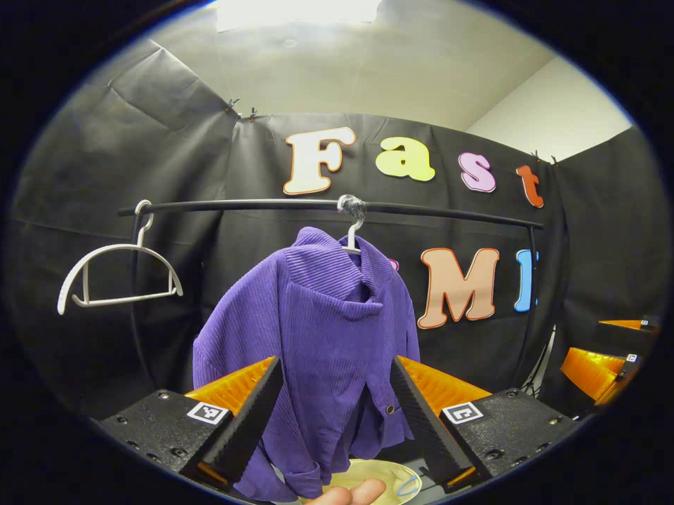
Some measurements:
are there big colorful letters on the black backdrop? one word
Yes
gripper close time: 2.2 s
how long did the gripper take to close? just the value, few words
2.2 s
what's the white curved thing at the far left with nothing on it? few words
an empty clothes hanger
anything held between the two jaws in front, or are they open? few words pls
nothing clearly held, jaws open
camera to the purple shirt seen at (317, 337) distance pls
Roughly 22.9 cm.
